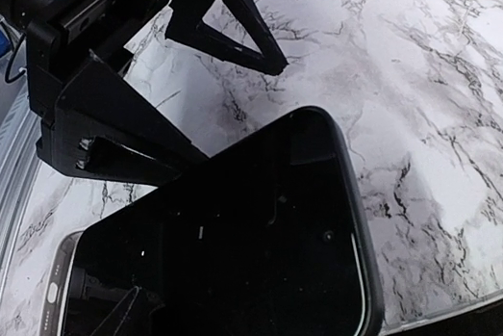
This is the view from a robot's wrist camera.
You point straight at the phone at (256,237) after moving 0.7 cm to the right and 2.0 cm up.
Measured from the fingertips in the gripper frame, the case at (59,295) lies 9.4 cm to the left, 5.7 cm down and 3.8 cm forward.
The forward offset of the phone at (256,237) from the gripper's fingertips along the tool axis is 1.0 cm.
